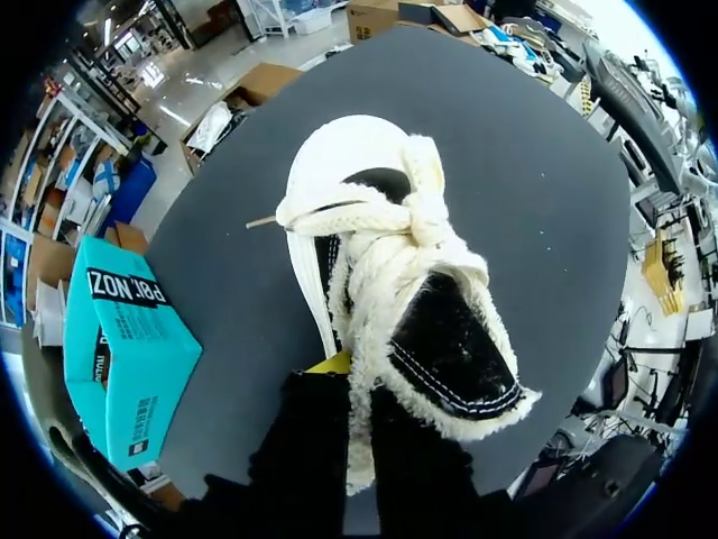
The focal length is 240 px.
the white toe cap located at x=341, y=151 depth (from camera) = 11.1 cm
the spot at pixel x=465, y=233 vs the spot at pixel x=328, y=201 nearer camera = the spot at pixel x=328, y=201
the spot at pixel x=218, y=393 depth estimate = 23.4 cm
camera range to the spot at pixel x=246, y=305 = 25.4 cm
the spot at pixel x=264, y=365 distance from viewpoint = 23.8 cm
depth at the spot at pixel x=441, y=334 = 6.9 cm
the spot at pixel x=304, y=174 observed depth = 11.2 cm
